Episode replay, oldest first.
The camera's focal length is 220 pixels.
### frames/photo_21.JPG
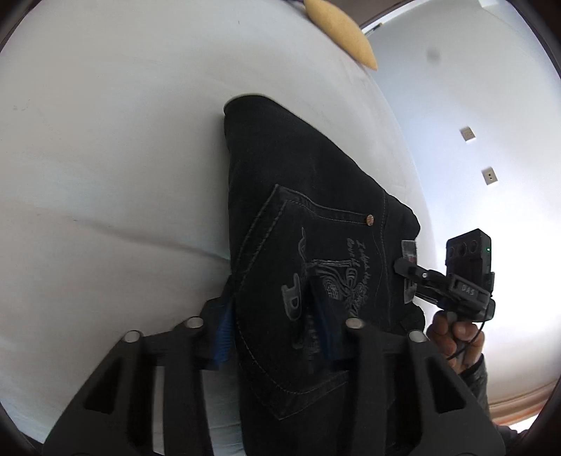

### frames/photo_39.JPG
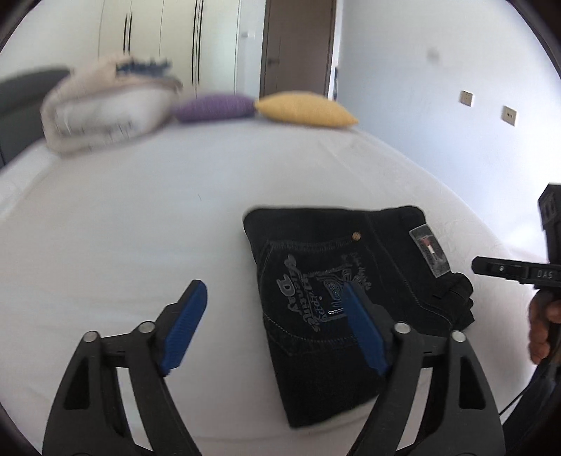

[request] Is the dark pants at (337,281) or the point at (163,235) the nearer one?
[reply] That would be the dark pants at (337,281).
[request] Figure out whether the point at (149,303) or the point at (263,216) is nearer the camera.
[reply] Should be the point at (149,303).
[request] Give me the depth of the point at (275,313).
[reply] Roughly 0.196 m from the viewpoint.
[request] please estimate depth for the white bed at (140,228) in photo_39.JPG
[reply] The depth is 0.324 m.
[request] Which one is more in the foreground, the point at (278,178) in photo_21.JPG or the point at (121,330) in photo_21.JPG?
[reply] Pretty sure it's the point at (121,330) in photo_21.JPG.
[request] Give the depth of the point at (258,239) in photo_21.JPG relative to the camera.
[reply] Somewhere near 0.113 m.
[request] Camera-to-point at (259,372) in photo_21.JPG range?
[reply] Estimated at 0.089 m.
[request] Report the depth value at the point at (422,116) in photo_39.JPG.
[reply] That's 1.238 m.
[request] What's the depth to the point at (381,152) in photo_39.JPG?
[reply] Around 0.676 m.
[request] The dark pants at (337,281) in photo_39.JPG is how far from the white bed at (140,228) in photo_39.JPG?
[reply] About 0.319 m apart.
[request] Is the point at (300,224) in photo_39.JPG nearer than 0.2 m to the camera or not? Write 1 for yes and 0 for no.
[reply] 0
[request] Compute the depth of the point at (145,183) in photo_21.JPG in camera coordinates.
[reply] It's about 0.113 m away.
